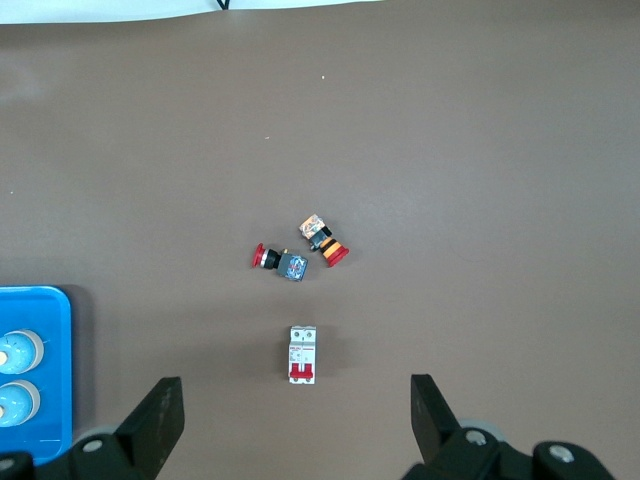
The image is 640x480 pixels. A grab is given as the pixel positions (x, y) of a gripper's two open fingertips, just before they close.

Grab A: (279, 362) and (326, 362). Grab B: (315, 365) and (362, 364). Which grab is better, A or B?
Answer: A

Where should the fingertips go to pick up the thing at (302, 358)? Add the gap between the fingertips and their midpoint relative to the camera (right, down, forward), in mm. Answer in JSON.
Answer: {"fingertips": [[283, 352], [322, 353]], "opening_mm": 54, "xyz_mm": [-28, 159, 552]}

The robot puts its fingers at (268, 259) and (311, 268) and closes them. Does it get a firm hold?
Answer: No

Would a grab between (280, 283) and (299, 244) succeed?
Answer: Yes

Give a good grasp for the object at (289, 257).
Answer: [[274, 278], [288, 243]]

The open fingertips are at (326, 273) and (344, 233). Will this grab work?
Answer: Yes

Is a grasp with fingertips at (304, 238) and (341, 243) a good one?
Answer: No

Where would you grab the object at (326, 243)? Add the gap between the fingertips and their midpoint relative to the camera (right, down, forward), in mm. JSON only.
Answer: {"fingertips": [[309, 252], [336, 228]], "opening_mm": 56, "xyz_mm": [1, -1, 586]}

